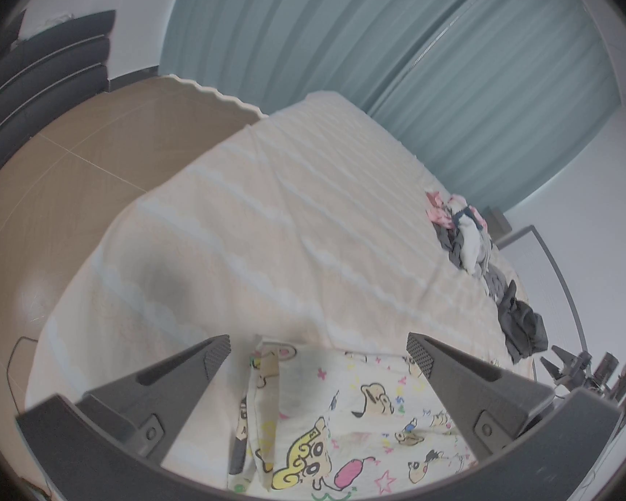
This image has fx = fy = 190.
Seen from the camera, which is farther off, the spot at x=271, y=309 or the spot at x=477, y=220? spot at x=477, y=220
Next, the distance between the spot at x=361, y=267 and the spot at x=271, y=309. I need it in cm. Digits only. 13.9
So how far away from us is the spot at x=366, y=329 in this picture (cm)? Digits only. 20.1
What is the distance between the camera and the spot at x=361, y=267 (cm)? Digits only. 25.2
